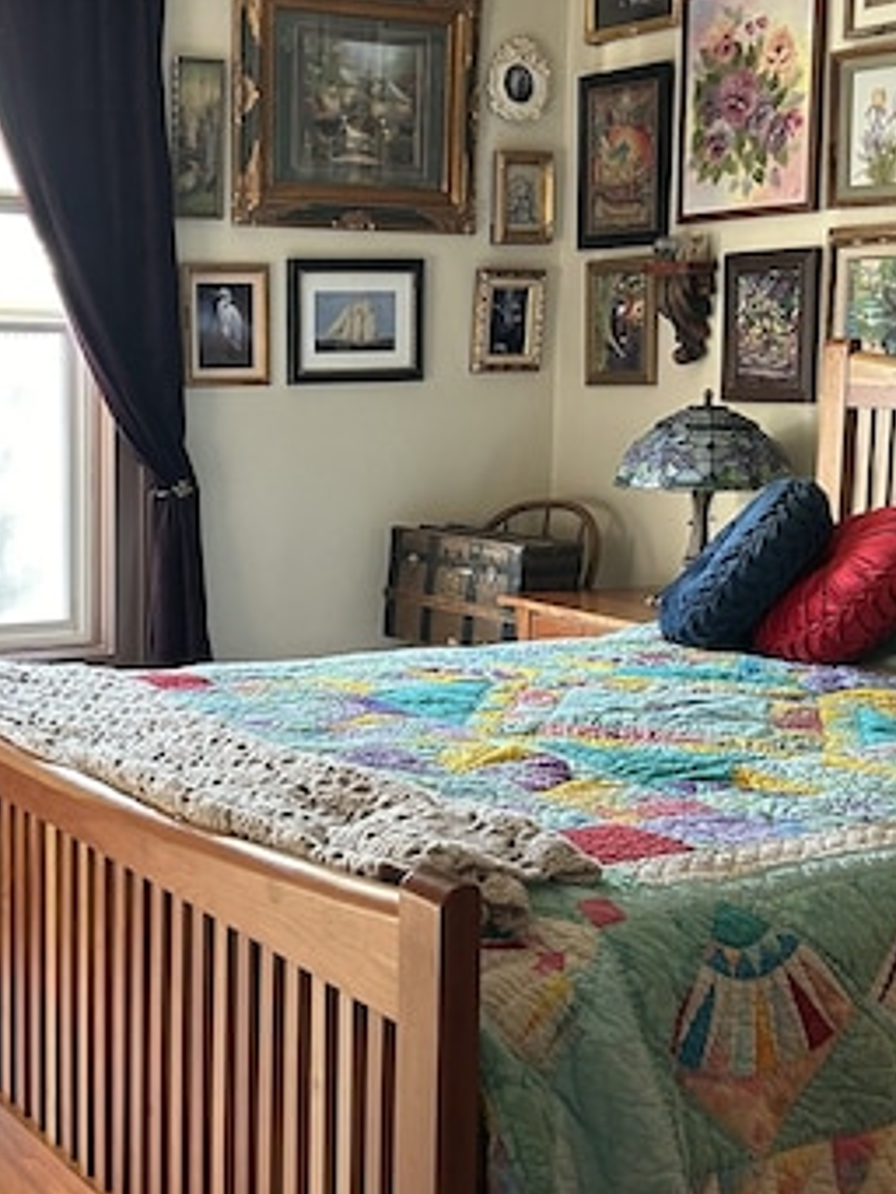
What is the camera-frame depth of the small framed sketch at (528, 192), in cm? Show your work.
Opposite edges: (523, 149), (523, 246)
Real span across the line of sight ≈ 25.5 cm
Apparent span = 246 − 149 = 97 px
Focal length ≈ 1880 px
Depth = focal length × real span ÷ apparent span = 1880 × 25.5 ÷ 97 = 494.2 cm
